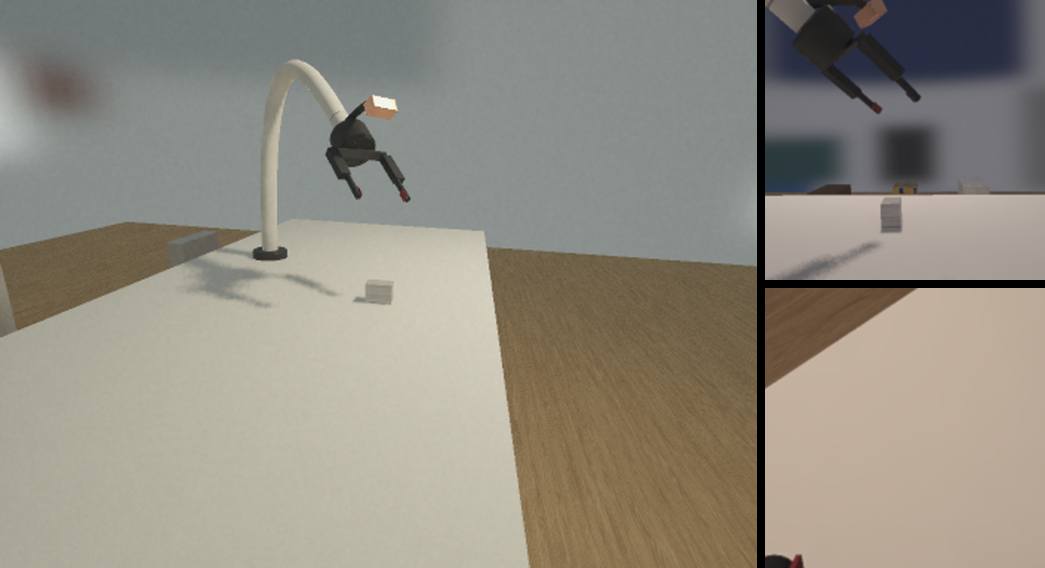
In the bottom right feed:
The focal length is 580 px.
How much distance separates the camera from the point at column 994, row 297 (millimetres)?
About 428 mm from the camera.

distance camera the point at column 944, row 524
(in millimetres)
The depth is 353 mm.

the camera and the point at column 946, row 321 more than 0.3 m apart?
yes

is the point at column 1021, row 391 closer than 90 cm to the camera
yes

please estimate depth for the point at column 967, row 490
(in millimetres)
Roughly 361 mm from the viewpoint.

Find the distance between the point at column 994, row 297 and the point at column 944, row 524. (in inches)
About 7.0 in apart.

